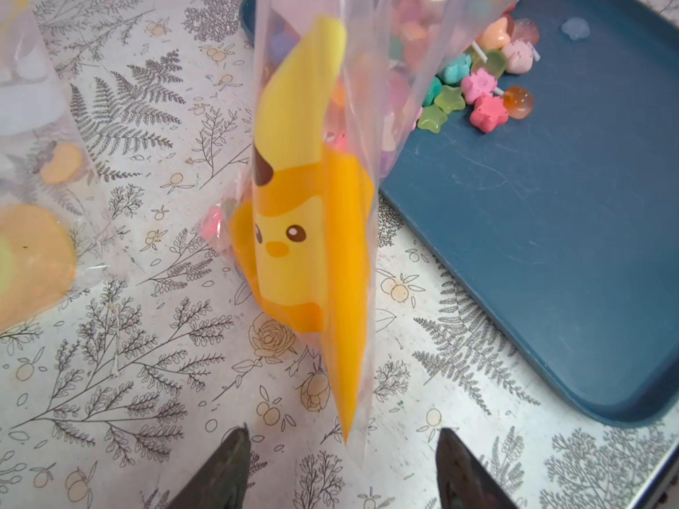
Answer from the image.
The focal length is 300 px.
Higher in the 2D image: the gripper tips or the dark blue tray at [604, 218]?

The dark blue tray at [604, 218].

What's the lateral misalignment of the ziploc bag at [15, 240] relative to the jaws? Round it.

Left by 20 cm.

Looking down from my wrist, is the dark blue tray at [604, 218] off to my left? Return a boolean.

False

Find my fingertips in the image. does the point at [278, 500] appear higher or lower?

Lower.

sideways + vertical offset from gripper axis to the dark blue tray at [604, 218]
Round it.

Right by 16 cm, then up by 3 cm.

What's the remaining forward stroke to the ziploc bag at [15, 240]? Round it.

11 cm.

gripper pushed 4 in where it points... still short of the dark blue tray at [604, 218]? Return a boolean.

True

